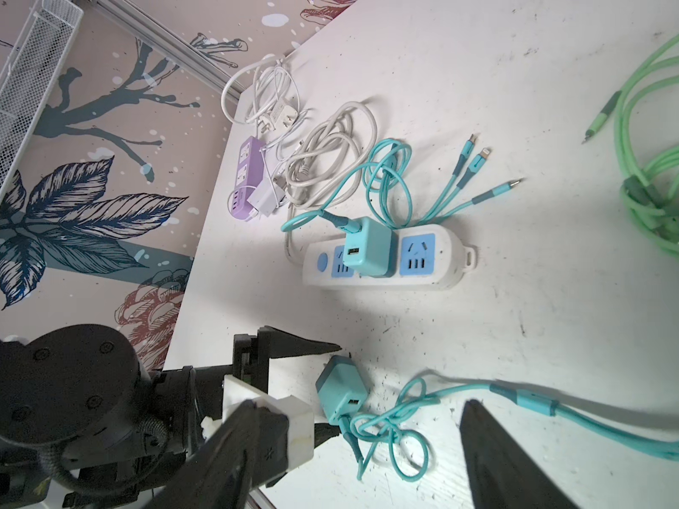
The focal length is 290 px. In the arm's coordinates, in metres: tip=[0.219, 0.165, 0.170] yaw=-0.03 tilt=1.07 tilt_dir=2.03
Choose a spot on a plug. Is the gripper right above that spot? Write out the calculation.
Plug: pixel (342, 392)
Where the gripper would land: (499, 396)
Gap right in the image: about -0.129 m
Gap up in the image: about 0.003 m
Image right, in the arm's axes = (cos(yaw), sin(yaw)) = (cos(-0.03), sin(-0.03)) = (1.000, -0.030)
Image up, in the arm's axes = (-sin(yaw), cos(yaw)) = (0.030, 1.000)
Move = gap right * image right + gap up * image up = -0.129 * (1.000, -0.030) + 0.003 * (0.030, 1.000) = (-0.129, 0.007) m
Goal = tip + move = (0.219, 0.165) + (-0.129, 0.007) = (0.090, 0.172) m
Distance to move = sqrt((-0.129)^2 + 0.007^2) = 0.129 m
Lined up (within 0.02 m)? 0.129 >= 0.02, so no
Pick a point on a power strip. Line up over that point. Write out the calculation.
Power strip: pixel (446, 278)
Where the gripper would land: (499, 396)
Gap right in the image: about -0.018 m
Gap up in the image: about 0.082 m
Image right, in the arm's axes = (cos(yaw), sin(yaw)) = (cos(-0.03), sin(-0.03)) = (1.000, -0.030)
Image up, in the arm's axes = (-sin(yaw), cos(yaw)) = (0.030, 1.000)
Move = gap right * image right + gap up * image up = -0.018 * (1.000, -0.030) + 0.082 * (0.030, 1.000) = (-0.016, 0.083) m
Goal = tip + move = (0.219, 0.165) + (-0.016, 0.083) = (0.203, 0.248) m
Distance to move = sqrt((-0.016)^2 + 0.083^2) = 0.085 m
Already lined up (within 0.02 m)? 0.085 >= 0.02, so no
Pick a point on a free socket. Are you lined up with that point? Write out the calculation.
Free socket: pixel (417, 255)
Where the gripper would land: (499, 396)
Gap right in the image: about -0.039 m
Gap up in the image: about 0.105 m
Image right, in the arm's axes = (cos(yaw), sin(yaw)) = (cos(-0.03), sin(-0.03)) = (1.000, -0.030)
Image up, in the arm's axes = (-sin(yaw), cos(yaw)) = (0.030, 1.000)
Move = gap right * image right + gap up * image up = -0.039 * (1.000, -0.030) + 0.105 * (0.030, 1.000) = (-0.036, 0.106) m
Goal = tip + move = (0.219, 0.165) + (-0.036, 0.106) = (0.183, 0.271) m
Distance to move = sqrt((-0.036)^2 + 0.106^2) = 0.112 m
Lined up (within 0.02 m)? 0.112 >= 0.02, so no
